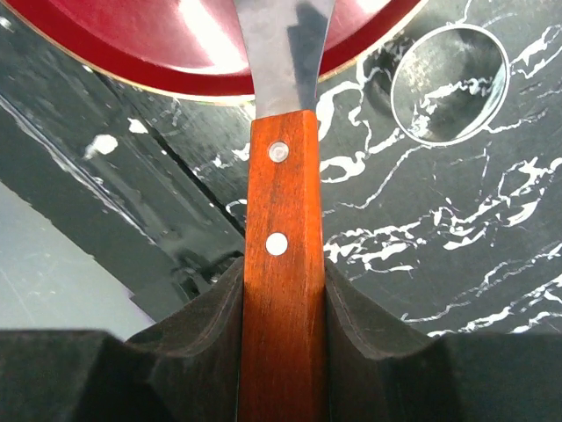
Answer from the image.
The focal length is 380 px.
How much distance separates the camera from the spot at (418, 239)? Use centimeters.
31.8 cm
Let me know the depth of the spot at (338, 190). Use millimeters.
295 mm
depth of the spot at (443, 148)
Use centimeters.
27.8 cm
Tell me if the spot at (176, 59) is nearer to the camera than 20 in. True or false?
true
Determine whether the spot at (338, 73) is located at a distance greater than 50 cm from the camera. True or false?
false
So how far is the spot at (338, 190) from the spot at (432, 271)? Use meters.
0.120 m
